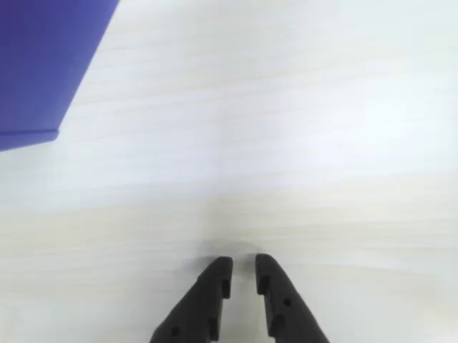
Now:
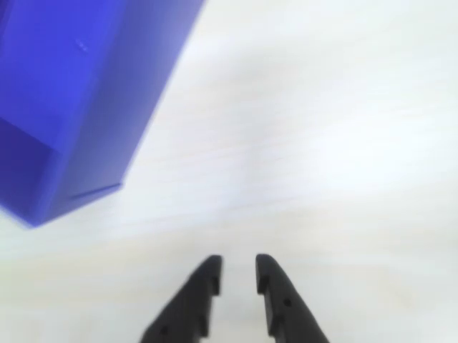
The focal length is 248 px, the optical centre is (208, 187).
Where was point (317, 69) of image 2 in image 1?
out of view
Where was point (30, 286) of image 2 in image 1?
out of view
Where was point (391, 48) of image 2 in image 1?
out of view
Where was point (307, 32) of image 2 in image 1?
out of view
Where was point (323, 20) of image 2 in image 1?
out of view
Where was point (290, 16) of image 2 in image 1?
out of view
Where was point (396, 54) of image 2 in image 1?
out of view
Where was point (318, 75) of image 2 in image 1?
out of view
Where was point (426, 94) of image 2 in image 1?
out of view
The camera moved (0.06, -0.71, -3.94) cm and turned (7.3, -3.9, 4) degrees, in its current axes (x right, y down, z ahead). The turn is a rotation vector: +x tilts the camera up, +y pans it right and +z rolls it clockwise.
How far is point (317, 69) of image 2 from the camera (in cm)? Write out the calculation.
In image 1: out of view, so can't triangulate
Estimated depth ≈ 12.4 cm
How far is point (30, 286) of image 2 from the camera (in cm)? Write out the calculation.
In image 1: out of view, so can't triangulate
Estimated depth ≈ 16.8 cm
